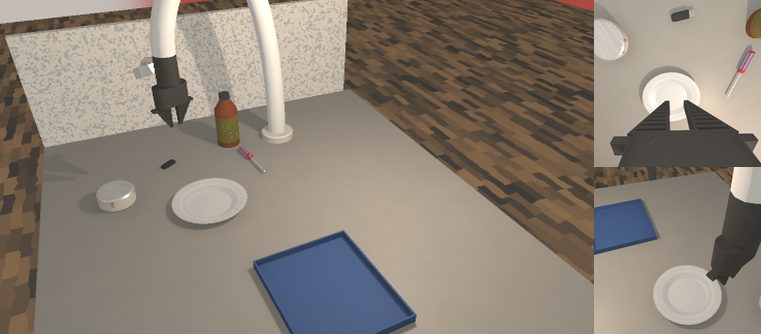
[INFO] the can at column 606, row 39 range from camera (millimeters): 200
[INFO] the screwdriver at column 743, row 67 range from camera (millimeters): 282
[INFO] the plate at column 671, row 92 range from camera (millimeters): 304
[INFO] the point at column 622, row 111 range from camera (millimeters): 320
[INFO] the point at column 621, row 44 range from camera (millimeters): 207
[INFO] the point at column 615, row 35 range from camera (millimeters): 199
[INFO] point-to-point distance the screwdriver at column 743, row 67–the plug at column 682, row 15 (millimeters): 202
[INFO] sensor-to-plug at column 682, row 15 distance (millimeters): 221
